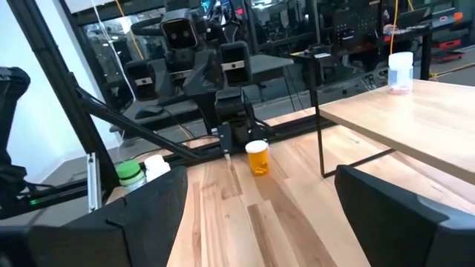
How far does the TCP still need to travel forward to reach the level of the orange bottle near (x=258, y=157)? In centimeters, please. Answer in a sentence.
=> Measured along the approach axis, the fingertips are short of the orange bottle near (x=258, y=157) by 36 cm.
